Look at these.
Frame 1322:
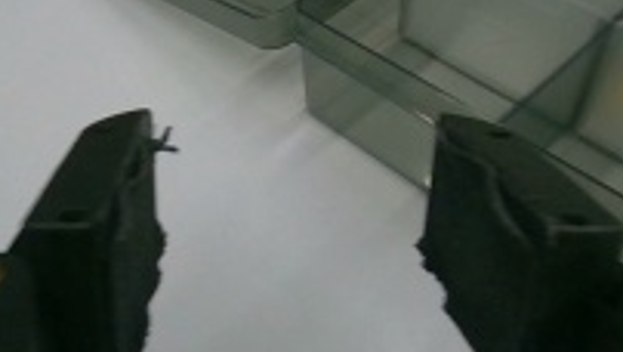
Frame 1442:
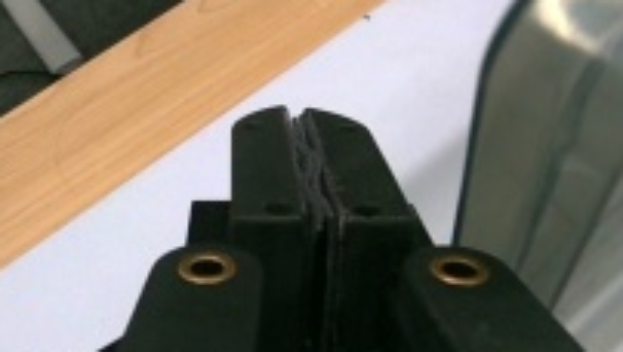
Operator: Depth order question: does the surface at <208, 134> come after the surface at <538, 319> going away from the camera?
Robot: Yes
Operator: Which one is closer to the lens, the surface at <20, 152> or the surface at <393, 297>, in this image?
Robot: The surface at <393, 297>
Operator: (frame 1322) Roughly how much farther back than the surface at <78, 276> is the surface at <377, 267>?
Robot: 103 millimeters
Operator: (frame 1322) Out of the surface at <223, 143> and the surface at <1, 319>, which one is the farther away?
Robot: The surface at <223, 143>
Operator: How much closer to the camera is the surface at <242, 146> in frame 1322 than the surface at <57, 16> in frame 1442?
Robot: 1224 millimeters
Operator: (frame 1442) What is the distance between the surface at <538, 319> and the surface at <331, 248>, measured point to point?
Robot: 28 millimeters
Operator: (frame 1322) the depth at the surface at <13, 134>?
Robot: 213 millimeters
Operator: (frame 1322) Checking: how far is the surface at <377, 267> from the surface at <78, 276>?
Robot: 113 millimeters
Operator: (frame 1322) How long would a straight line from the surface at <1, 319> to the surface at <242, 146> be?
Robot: 143 millimeters
